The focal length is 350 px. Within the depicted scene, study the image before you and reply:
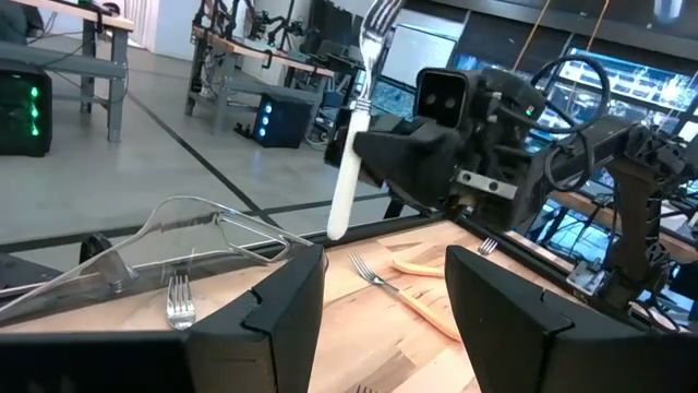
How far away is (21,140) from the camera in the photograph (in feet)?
6.145

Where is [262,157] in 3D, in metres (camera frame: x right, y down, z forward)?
(-0.751, -0.352, 2.936)

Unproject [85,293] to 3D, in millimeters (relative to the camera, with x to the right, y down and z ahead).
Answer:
(-245, 85, 321)

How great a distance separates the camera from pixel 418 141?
227 millimetres

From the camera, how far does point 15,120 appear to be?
1.833 metres

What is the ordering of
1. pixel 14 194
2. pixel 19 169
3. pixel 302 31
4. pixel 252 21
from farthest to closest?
pixel 302 31 > pixel 252 21 > pixel 19 169 > pixel 14 194

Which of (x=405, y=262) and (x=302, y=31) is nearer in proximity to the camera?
(x=405, y=262)

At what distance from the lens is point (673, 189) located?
0.469 m

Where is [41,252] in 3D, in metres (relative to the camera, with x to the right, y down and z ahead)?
(-1.197, 0.202, 1.345)

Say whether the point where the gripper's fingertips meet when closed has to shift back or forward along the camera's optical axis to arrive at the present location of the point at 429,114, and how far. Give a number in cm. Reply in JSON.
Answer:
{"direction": "forward", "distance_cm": 17.1}

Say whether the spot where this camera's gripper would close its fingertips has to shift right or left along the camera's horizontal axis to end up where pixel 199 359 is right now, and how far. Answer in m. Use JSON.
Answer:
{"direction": "left", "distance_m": 0.026}

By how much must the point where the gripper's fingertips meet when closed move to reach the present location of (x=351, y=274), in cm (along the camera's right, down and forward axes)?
(-1.1, 8.8, 39.9)

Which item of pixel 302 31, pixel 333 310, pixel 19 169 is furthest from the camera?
pixel 302 31

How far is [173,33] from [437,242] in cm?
515.5

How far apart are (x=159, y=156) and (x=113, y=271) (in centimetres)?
235.0

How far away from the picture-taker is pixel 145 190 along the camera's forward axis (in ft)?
6.416

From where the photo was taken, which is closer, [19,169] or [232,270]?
[232,270]

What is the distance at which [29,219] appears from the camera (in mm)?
1477

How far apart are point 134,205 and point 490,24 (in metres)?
4.204

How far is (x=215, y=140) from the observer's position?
2.960m

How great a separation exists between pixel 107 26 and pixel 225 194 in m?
1.213

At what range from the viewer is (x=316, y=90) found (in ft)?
11.305

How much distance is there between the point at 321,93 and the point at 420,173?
3.368m

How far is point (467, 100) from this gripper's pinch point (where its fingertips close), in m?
0.194

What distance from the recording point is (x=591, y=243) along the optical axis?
266.4 cm

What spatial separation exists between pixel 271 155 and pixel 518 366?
122.29 inches

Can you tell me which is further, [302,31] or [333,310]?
[302,31]
